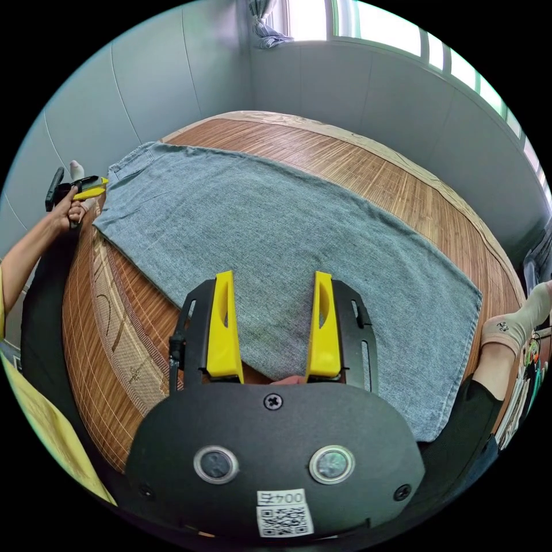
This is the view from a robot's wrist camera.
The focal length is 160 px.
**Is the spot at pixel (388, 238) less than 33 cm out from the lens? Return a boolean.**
true

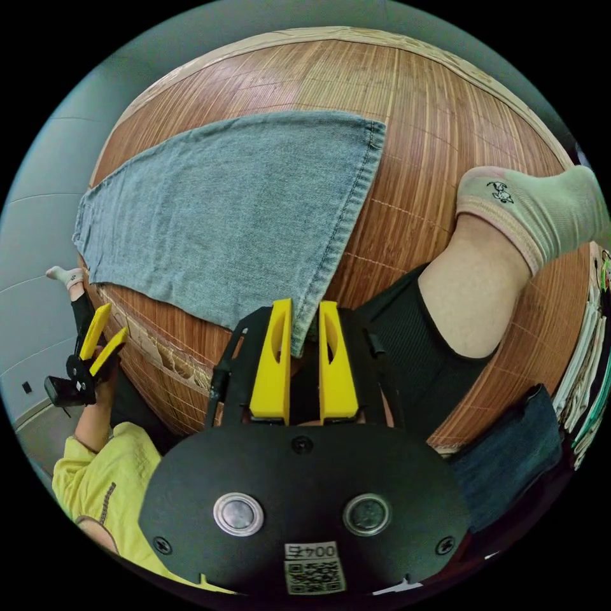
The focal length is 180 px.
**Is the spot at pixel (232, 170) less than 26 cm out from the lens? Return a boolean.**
true

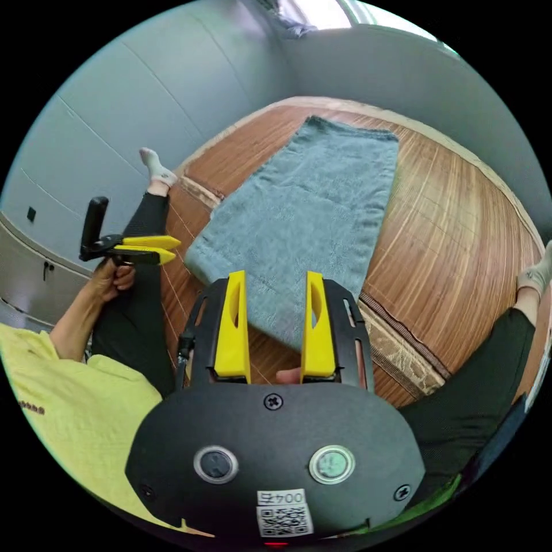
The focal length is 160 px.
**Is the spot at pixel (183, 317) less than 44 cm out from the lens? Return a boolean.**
true

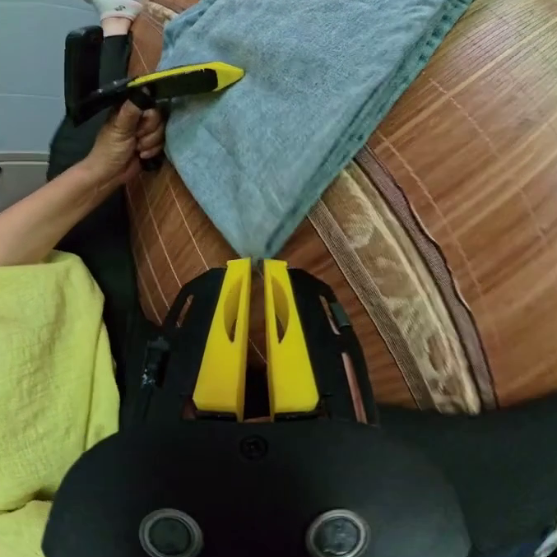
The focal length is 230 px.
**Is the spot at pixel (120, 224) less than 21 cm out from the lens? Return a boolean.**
false

